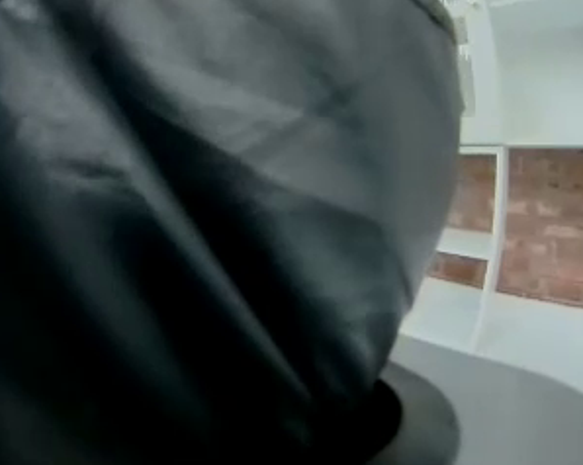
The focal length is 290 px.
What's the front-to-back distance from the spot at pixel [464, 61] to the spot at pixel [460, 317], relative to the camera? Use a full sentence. Subtracting the depth of the spot at pixel [464, 61] from that of the spot at pixel [460, 317] gives 329 millimetres.
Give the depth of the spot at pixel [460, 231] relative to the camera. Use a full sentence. Relative to the camera, the spot at pixel [460, 231] sits at a depth of 932 millimetres.
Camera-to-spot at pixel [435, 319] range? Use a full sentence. The camera sees the spot at pixel [435, 319] at a depth of 982 millimetres.
